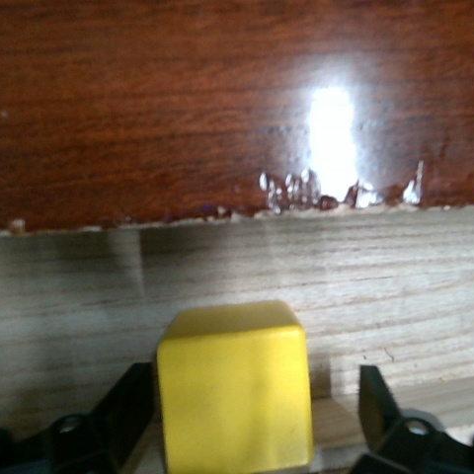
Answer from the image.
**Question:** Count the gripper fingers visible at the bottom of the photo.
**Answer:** There are two gripper fingers visible.

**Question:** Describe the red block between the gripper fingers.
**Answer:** The block is yellow, not red.

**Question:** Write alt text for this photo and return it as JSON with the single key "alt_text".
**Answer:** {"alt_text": "A block between dark gripper fingers, in front of a pale wooden surface and a glossy reddish-brown wood panel with a chipped edge."}

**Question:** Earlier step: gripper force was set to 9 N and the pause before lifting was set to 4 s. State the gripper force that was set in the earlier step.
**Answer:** The gripper force was set to 9 N.

**Question:** From the wrist camera view, how far is the small yellow block at (234, 386) from the fingertips? (in m) Roughly is fine. Answer in JSON.
**Answer:** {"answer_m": 0.04}

